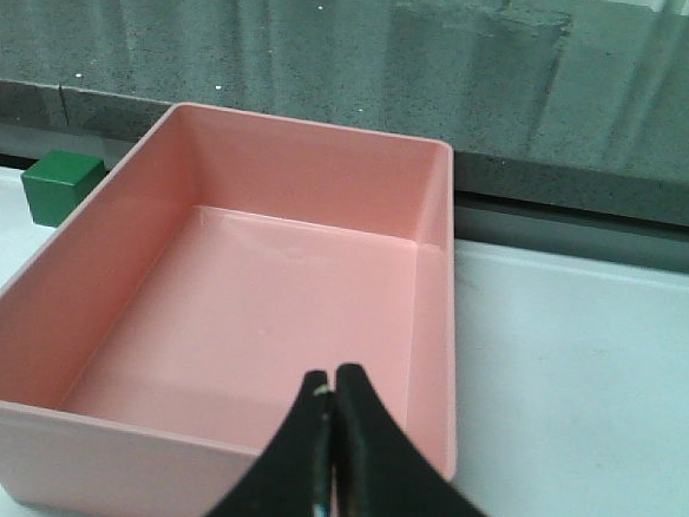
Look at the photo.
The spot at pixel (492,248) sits 55 cm from the camera.
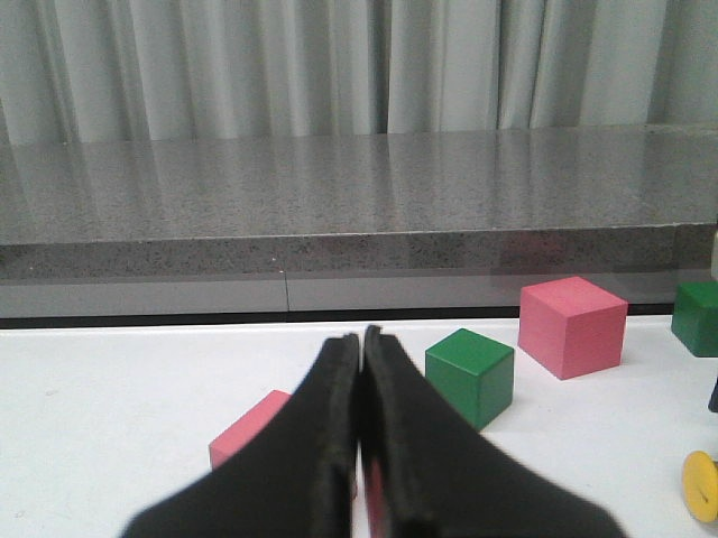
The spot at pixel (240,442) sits 32 cm from the camera.
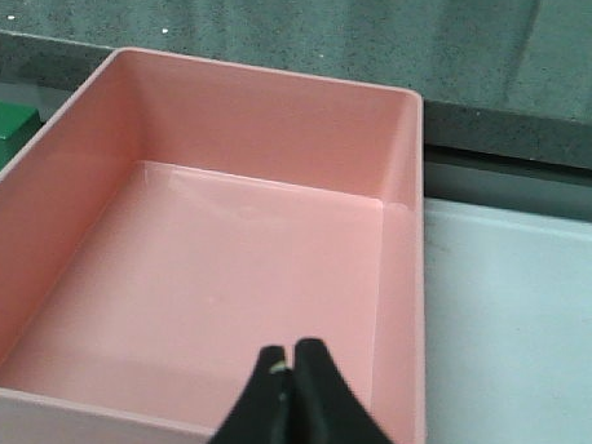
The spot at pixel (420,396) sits 27 cm from the camera.
